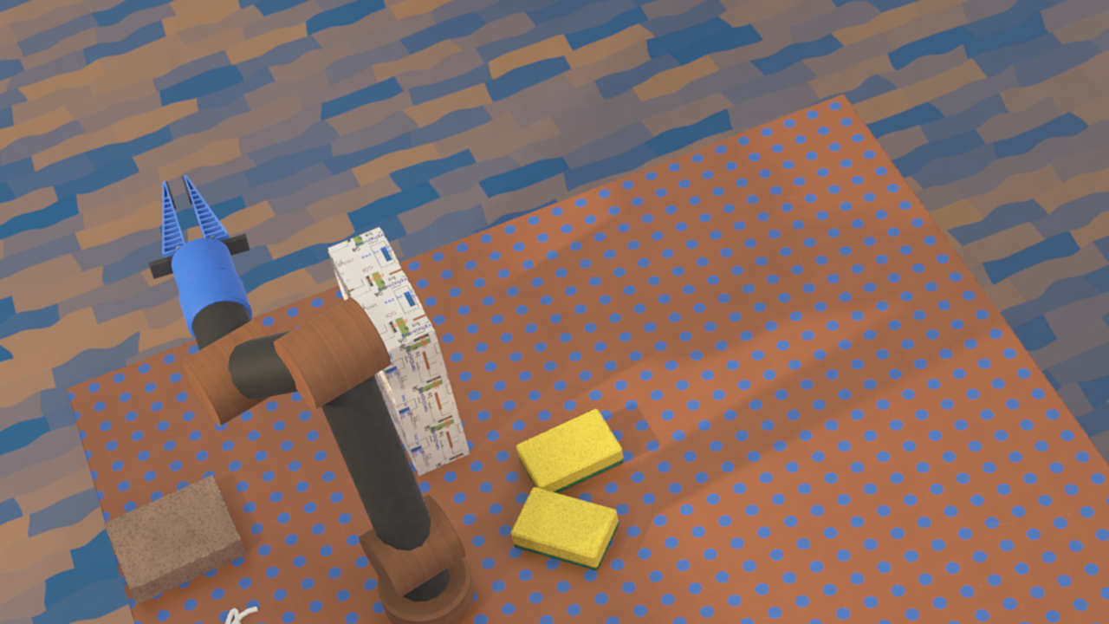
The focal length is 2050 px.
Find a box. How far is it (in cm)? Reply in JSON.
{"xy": [174, 539], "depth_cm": 213.6}
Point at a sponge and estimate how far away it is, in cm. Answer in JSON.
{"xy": [565, 529], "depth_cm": 208.2}
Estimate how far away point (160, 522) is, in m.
2.15
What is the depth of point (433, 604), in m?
2.04
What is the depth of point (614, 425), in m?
2.19
